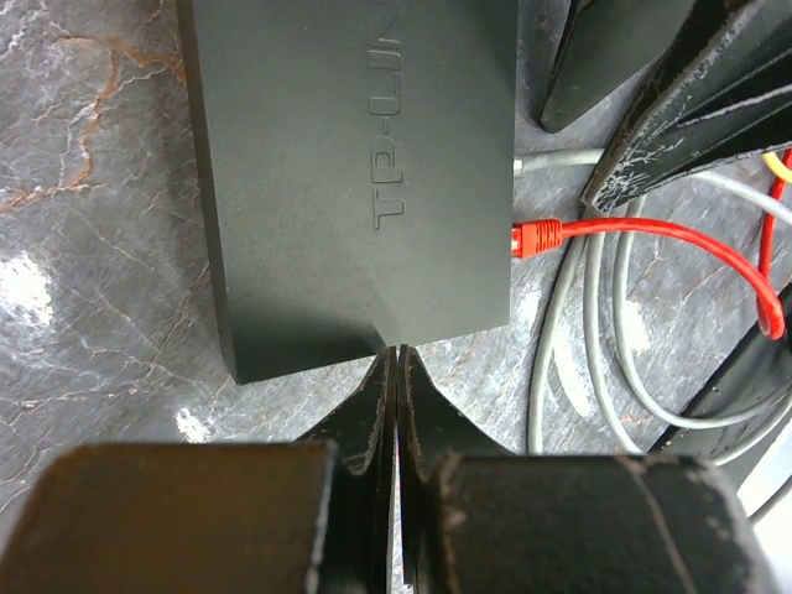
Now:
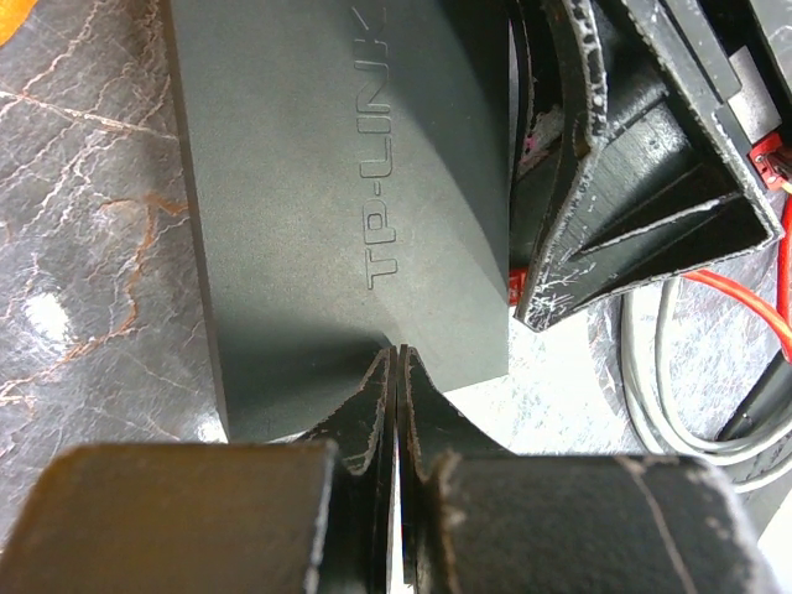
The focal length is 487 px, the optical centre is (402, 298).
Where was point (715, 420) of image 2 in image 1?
[686, 389]
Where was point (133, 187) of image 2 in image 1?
[95, 25]
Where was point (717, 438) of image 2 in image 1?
[686, 409]
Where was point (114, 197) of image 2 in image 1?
[73, 32]
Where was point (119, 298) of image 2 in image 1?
[72, 148]
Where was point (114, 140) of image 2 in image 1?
out of view
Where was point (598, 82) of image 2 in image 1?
out of view
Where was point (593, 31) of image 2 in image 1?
out of view
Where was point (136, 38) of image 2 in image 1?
out of view
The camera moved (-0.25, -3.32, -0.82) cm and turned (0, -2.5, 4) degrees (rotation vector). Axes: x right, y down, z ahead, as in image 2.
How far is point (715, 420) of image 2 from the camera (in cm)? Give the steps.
Match in image 1: (686, 389)
Lens distortion: small
With the camera's turn undone = (686, 389) rotated by (0, 2.5, -4) degrees = (721, 370)
Shift in y = 370 - 420 = -50 px
Pixels from centre = 370 - 298 = 72 px
Depth = (focal length × move down - pixels from centre × move ahead) / shift = (487 × (-3.32) - 72 × (-0.82)) / (-50) = (-1616.84 - (-59.04)) / (-50) = -1557.8 / (-50) = 31.2 cm
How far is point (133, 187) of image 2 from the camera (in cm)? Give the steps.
Match in image 1: (95, 25)
Lens distortion: small
With the camera's turn undone = (95, 25) rotated by (0, 2.5, -4) degrees = (106, 53)
Shift in y = 53 - 187 = -134 px
Pixels from centre = 53 - 298 = -245 px
Depth = (focal length × move down - pixels from centre × move ahead) / shift = (487 × (-3.32) - (-245) × (-0.82)) / (-134) = (-1616.84 - 200.9) / (-134) = -1817.74 / (-134) = 13.6 cm
